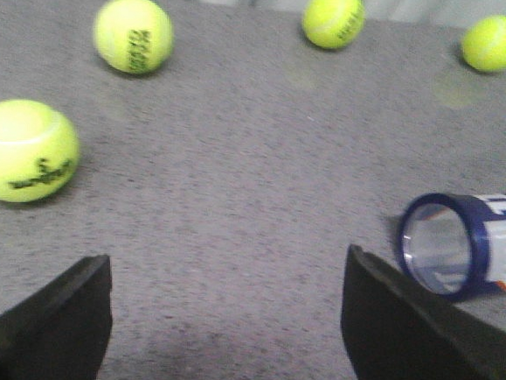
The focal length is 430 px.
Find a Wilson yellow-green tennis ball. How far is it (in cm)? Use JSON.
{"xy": [19, 144], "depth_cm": 25.9}
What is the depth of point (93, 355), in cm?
9.6
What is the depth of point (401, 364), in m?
0.084
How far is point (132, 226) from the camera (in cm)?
30.9
